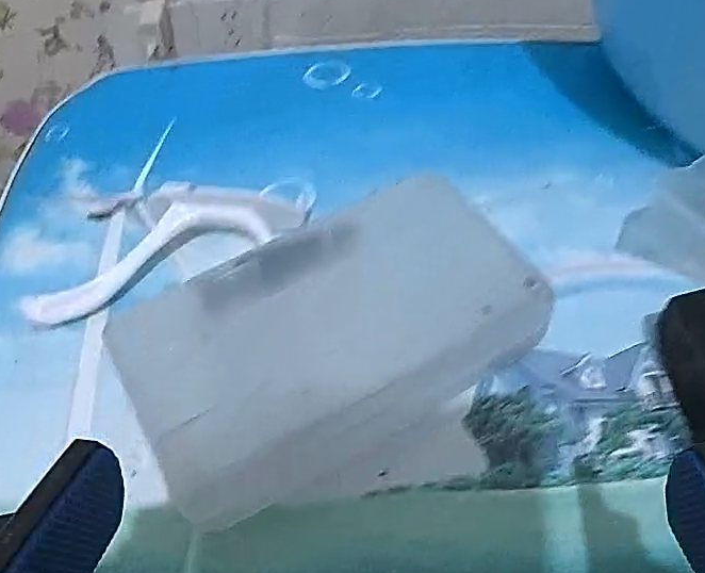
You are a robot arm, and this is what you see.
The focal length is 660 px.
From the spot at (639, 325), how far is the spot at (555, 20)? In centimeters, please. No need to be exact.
About 66 centimeters.
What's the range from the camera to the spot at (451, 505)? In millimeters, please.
About 165 millimeters.
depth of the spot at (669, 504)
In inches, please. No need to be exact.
About 4 inches.
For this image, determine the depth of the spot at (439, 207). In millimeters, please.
About 189 millimeters.
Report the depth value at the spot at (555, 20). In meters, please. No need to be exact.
About 0.74 meters.
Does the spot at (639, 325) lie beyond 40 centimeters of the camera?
No.
